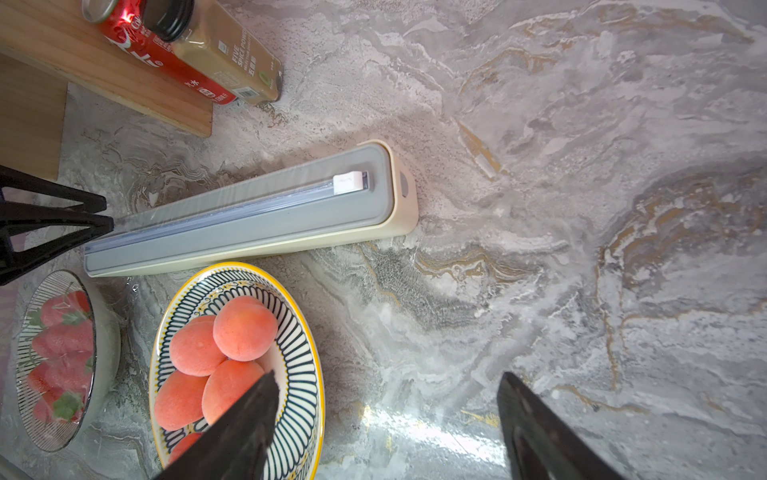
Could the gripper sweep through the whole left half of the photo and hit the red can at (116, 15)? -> Yes.
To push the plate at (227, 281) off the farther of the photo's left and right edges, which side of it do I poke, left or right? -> Left.
